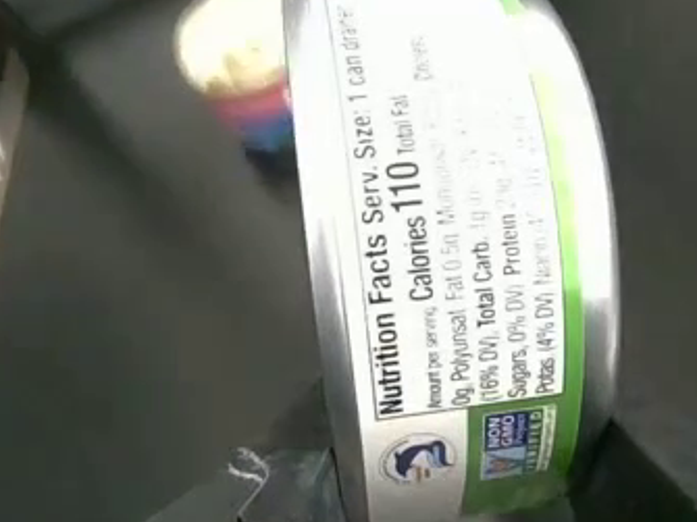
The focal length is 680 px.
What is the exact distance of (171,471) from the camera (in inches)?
10.35

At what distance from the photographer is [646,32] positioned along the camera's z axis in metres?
0.30

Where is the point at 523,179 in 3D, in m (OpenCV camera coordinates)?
(0.019, -0.009, 0.071)

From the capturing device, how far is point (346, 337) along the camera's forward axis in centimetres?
7.1

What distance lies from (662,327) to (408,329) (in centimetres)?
18.1

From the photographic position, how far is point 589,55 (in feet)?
1.00

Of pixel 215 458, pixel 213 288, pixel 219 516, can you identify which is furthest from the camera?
pixel 213 288

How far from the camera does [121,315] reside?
0.32 meters

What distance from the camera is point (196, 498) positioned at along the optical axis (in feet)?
0.22

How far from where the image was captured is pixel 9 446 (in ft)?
0.99

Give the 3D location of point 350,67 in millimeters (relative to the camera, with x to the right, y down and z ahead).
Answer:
(0, -21, 74)

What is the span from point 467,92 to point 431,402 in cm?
3.4

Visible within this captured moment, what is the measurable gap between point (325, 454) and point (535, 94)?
1.81 inches

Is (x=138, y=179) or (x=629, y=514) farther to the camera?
(x=138, y=179)

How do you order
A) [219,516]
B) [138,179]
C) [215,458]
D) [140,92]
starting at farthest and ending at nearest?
[140,92]
[138,179]
[215,458]
[219,516]

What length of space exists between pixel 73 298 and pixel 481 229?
1.018 feet

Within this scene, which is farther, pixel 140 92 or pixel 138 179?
pixel 140 92

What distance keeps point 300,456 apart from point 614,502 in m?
0.04

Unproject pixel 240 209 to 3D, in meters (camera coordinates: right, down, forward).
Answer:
(-0.051, -0.025, 0.334)

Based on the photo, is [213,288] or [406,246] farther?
[213,288]

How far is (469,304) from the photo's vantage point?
7.1 centimetres

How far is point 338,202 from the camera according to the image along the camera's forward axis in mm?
70

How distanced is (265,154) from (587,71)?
0.16 meters
